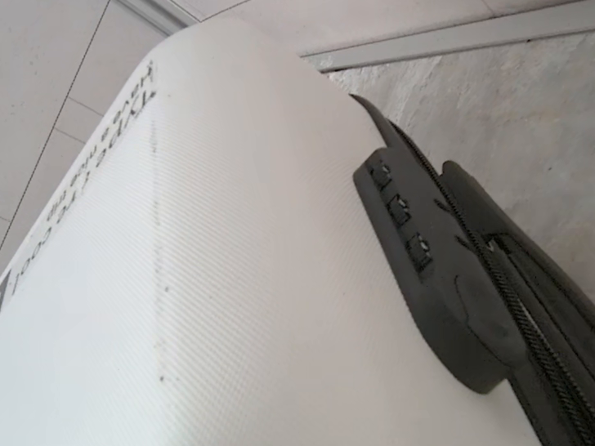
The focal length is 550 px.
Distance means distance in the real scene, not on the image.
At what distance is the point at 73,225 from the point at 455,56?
31.8 centimetres

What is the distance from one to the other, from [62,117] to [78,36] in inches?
3.47

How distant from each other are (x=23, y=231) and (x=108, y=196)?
1.834 feet

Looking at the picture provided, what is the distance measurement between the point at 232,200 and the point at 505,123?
26.6cm

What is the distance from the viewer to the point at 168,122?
0.17 meters

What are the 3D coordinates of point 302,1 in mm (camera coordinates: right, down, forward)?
(7, -194, 544)

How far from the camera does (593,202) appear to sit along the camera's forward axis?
28.1 cm

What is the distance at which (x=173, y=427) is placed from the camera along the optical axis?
0.10 m

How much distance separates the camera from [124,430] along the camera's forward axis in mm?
110

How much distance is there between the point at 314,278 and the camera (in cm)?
12.1

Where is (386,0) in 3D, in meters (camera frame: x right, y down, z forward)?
(0.077, -0.173, 0.475)

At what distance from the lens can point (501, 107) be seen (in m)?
0.36

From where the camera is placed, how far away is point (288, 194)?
14.1 cm

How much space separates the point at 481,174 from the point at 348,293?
0.26 m

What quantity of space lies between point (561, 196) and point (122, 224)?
240 mm

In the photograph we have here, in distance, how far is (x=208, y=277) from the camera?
12.2 centimetres

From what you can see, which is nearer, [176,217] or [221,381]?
[221,381]

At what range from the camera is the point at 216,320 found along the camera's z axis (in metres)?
0.11

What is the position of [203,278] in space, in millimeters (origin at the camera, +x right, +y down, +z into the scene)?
(-20, 12, 122)
